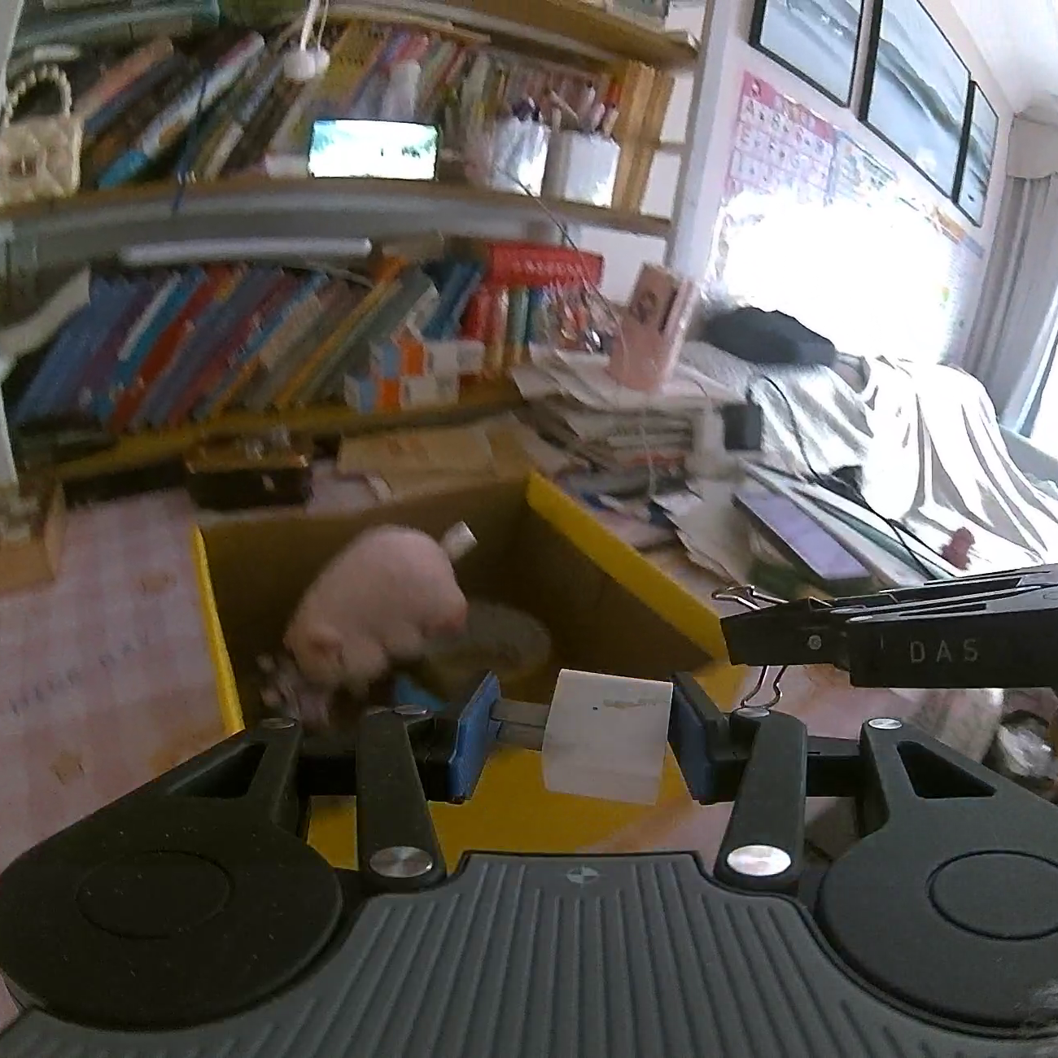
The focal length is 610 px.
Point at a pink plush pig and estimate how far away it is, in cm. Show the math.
Position in the image: (391, 592)
Opposite edges: (337, 556), (405, 659)
Apparent span = √((405 - 337)² + (659 - 556)²) = 123 px
Real span ≈ 7.2 cm
Depth = focal length × real span / apparent span = 610 × 7.2 / 123 = 35.7 cm
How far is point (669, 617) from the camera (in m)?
0.340
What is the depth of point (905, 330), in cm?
224.2
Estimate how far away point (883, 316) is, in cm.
205.7
